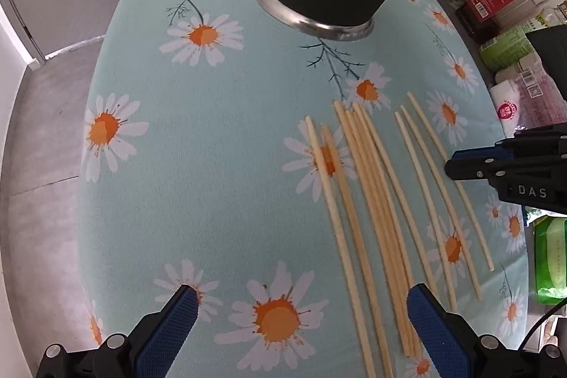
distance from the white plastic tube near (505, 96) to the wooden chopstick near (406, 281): 28.7 cm
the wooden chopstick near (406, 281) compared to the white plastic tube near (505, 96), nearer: the wooden chopstick
